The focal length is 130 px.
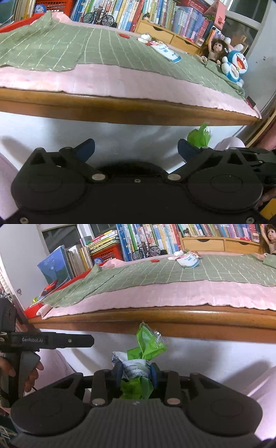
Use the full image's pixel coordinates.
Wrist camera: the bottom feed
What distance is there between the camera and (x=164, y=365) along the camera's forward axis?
0.310 meters

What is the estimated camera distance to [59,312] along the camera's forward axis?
321 millimetres

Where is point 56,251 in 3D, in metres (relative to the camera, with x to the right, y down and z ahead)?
(-0.423, -0.433, 0.469)

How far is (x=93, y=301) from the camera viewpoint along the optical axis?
277 millimetres

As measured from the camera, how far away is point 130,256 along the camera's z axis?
0.681 m

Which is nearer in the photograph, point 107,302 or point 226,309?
point 226,309

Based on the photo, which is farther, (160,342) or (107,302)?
(107,302)

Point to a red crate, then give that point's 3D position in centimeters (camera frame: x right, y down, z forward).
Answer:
[106, 252], at (-18.9, -51.8, 68.4)

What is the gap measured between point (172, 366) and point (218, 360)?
116 millimetres

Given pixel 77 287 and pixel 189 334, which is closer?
pixel 189 334

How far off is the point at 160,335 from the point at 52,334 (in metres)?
0.143

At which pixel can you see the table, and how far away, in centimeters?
(172,317), 18.2 centimeters

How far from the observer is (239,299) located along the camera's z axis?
137 millimetres

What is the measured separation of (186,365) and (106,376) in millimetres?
242

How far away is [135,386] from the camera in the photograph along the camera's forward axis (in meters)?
0.118

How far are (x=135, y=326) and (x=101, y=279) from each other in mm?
309

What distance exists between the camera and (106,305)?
240 millimetres

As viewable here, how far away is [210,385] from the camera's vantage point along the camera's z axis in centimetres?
6.7

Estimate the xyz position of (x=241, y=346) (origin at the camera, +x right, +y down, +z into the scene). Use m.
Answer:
(0.201, 0.023, 0.185)

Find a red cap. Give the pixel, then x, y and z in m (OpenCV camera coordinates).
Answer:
[154, 260], at (0.072, -0.292, 0.447)
